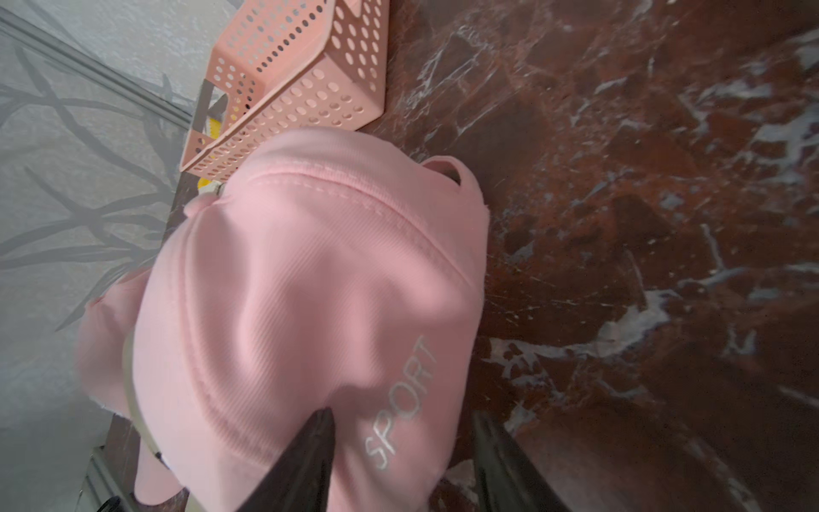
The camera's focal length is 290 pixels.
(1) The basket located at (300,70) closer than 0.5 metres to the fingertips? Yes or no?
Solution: Yes
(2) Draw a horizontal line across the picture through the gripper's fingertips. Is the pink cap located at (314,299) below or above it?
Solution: In the picture, the pink cap located at (314,299) is above the gripper's fingertips.
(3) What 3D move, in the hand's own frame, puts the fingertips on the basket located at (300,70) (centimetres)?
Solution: The TCP reaches the basket located at (300,70) after a tool-frame translation of 8.1 centimetres left, 11.0 centimetres up and 20.1 centimetres forward.
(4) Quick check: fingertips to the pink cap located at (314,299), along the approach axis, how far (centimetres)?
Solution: Moving straight along its axis, the tool tip reaches the level of the pink cap located at (314,299) after 1.8 centimetres.
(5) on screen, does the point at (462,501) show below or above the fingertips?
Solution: In the picture, the point at (462,501) is below the fingertips.
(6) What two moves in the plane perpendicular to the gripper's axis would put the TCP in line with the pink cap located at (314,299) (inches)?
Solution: The sideways and vertical offset from the gripper's axis to the pink cap located at (314,299) is 1.2 inches left and 1.3 inches up.
